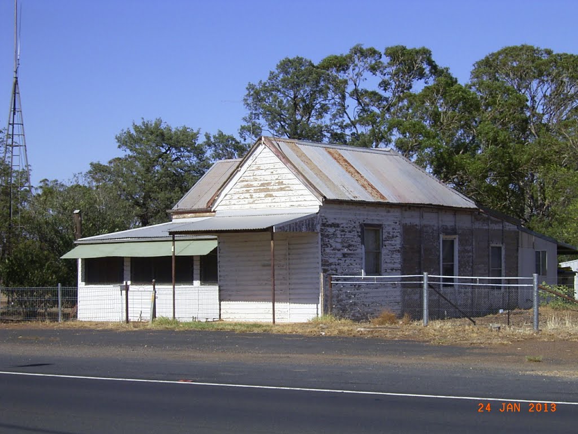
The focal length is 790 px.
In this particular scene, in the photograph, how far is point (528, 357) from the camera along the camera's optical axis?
15085 millimetres

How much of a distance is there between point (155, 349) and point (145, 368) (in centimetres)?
350

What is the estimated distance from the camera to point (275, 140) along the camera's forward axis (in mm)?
25720

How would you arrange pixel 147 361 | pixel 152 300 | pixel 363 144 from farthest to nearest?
pixel 363 144 > pixel 152 300 > pixel 147 361

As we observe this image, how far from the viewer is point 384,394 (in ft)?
35.8

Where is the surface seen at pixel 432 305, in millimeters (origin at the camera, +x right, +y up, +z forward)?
(4800, -2953, 26421)

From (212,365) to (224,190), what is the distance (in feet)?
39.1

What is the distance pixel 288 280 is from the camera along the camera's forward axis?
934 inches

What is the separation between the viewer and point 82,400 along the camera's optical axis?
414 inches

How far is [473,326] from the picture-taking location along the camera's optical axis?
20.2 meters

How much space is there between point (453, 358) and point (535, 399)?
5123mm

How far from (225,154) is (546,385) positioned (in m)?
42.8

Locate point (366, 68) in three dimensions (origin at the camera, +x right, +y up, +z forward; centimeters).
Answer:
(522, 1003, 5341)

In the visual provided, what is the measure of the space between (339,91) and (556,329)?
1406 inches

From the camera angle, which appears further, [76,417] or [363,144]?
[363,144]

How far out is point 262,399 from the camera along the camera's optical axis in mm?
10499

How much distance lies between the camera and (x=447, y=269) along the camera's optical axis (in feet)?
91.3

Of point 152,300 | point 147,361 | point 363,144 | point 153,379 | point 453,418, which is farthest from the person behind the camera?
point 363,144

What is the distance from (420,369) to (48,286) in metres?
20.6

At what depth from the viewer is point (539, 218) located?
46.7 meters

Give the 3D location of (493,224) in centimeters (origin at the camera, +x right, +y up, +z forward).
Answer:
(767, -30, 2962)

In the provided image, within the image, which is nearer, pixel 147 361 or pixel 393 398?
pixel 393 398
